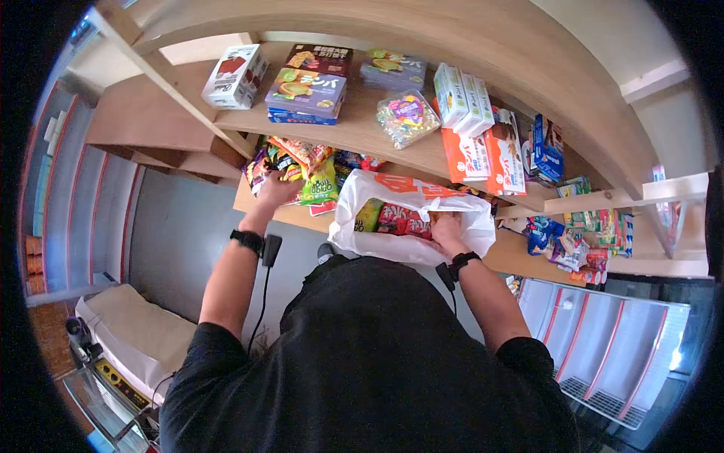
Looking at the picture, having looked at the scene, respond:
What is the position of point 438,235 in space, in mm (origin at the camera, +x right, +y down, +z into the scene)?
(198, 22, 578)

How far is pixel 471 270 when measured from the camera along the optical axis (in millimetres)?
465

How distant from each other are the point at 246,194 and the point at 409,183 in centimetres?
56.0

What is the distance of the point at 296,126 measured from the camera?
1.520ft

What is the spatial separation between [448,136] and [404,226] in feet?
1.061

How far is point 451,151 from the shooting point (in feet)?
1.575

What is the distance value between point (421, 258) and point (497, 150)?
0.322 m

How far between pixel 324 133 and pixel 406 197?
0.256 meters

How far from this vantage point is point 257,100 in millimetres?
480

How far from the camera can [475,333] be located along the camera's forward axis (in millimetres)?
483

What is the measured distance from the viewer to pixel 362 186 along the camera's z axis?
1.694 feet

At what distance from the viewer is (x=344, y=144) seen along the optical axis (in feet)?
1.584

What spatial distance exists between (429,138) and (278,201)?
1.230 ft

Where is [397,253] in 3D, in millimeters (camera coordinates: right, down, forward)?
(87, 66, 563)

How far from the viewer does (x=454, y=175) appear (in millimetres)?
476

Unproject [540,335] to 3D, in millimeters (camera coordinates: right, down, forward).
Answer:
(1656, 1028, 1498)

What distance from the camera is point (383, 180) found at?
2.010 feet
